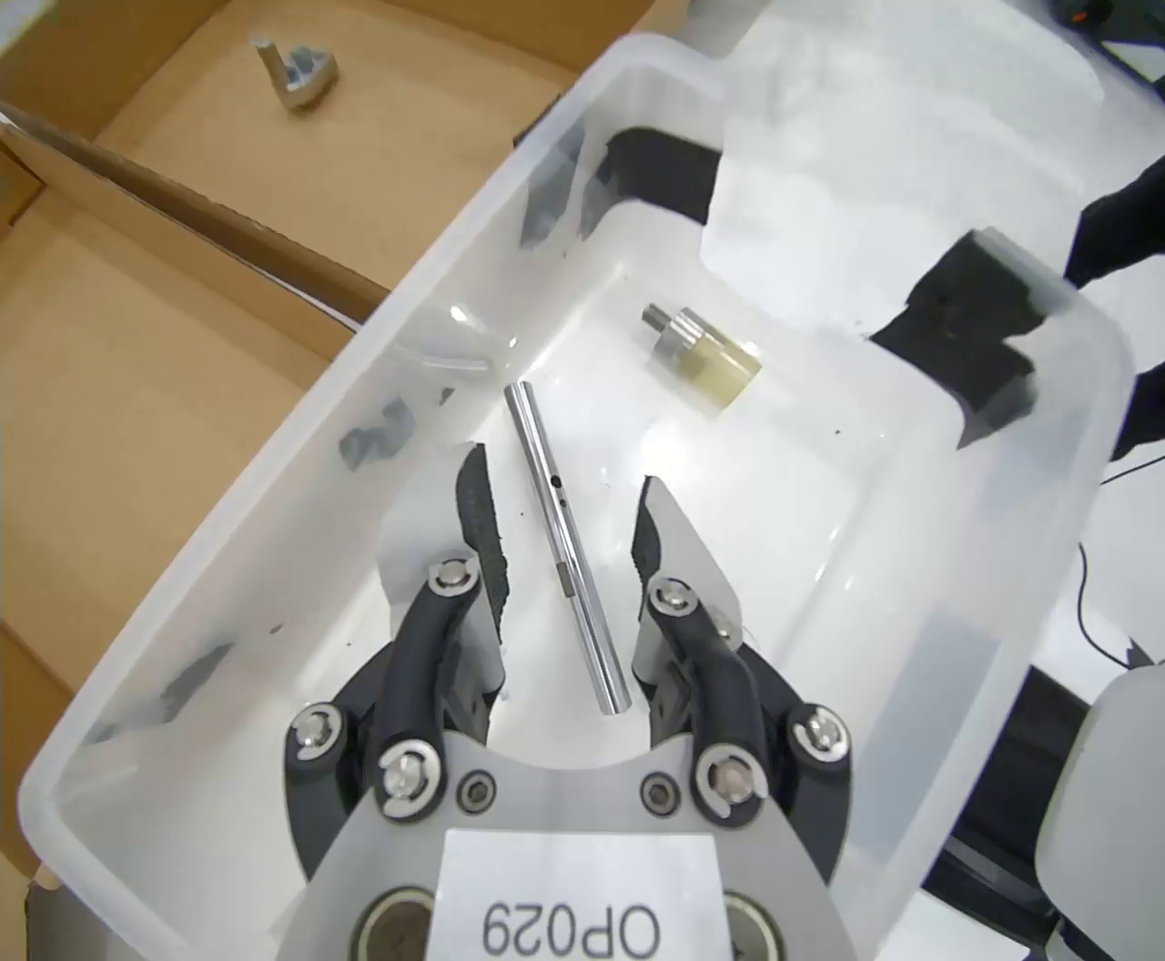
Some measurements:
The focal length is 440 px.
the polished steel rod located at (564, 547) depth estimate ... 19.7 centimeters
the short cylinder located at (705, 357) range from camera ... 20.2 centimeters
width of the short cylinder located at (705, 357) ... 2.7 centimeters
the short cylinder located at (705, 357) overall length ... 6.0 centimeters
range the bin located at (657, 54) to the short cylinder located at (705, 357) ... 11.2 centimeters
